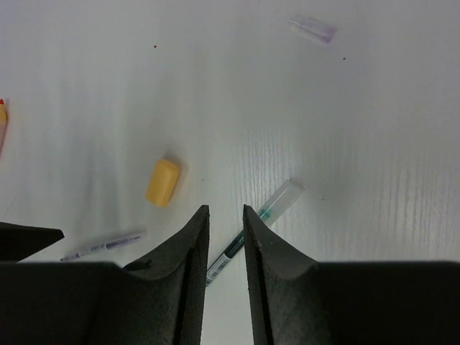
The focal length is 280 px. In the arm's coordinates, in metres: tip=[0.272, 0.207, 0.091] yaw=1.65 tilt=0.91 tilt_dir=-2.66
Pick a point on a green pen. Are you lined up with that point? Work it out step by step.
Green pen: pixel (290, 190)
Where the gripper would land, going straight down: (272, 194)
Error right in the image ≈ 0.014 m
Error up in the image ≈ 0.004 m
Image right, in the arm's axes = (cos(yaw), sin(yaw)) = (cos(1.65), sin(1.65)) = (-0.079, 0.997)
Image up, in the arm's axes = (-sin(yaw), cos(yaw)) = (-0.997, -0.079)
Move = error right × image right + error up × image up = 0.014 × (-0.079, 0.997) + 0.004 × (-0.997, -0.079) = (-0.005, 0.014) m
New position = tip + move = (0.272, 0.207) + (-0.005, 0.014) = (0.267, 0.221) m
Distance to move = √((-0.005)² + 0.014²) = 0.015 m
Lined up (within 0.02 m)? 0.015 < 0.02, so yes
